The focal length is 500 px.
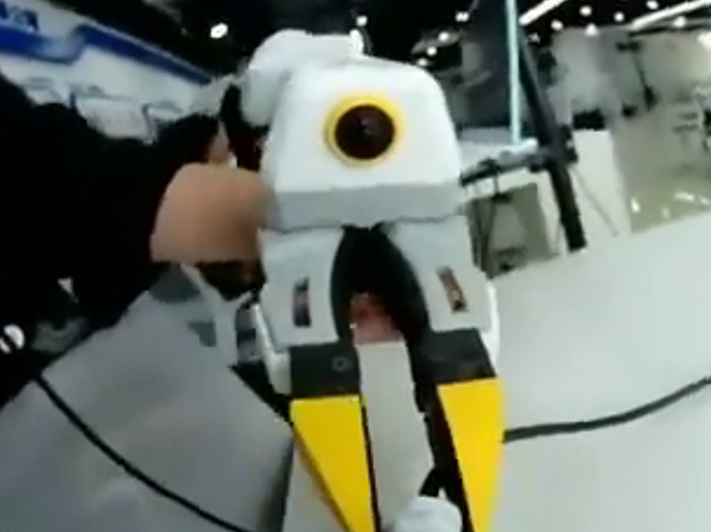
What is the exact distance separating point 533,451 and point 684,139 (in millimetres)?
4688

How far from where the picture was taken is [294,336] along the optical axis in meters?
0.164

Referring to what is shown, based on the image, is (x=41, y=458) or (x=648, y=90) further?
(x=648, y=90)

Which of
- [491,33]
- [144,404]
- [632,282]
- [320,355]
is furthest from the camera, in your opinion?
[491,33]

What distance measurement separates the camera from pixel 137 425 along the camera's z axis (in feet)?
0.963

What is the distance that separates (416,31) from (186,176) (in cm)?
498.6

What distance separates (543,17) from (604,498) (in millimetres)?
5635

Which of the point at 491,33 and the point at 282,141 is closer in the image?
the point at 282,141

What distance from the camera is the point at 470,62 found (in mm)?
798

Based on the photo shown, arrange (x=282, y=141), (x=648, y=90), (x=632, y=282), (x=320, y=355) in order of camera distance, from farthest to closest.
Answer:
(x=648, y=90), (x=632, y=282), (x=282, y=141), (x=320, y=355)

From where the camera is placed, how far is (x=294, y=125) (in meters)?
0.176

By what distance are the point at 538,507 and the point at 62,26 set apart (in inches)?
135.33

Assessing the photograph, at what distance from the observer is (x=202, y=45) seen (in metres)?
3.876

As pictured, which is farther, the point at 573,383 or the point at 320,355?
the point at 573,383

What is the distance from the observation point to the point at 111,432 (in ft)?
0.895

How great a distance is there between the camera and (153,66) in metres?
3.395

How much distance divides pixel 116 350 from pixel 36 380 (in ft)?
0.247

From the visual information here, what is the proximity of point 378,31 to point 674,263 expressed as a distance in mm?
4787

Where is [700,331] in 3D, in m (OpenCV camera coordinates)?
(0.284, 0.047, 0.339)

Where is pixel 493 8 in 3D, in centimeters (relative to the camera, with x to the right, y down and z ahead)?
(18.3, -37.0, 61.8)

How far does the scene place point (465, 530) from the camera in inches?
4.68

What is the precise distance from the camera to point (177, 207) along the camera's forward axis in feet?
1.023

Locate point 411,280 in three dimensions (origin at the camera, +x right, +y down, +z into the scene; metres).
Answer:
(0.021, 0.005, 0.187)
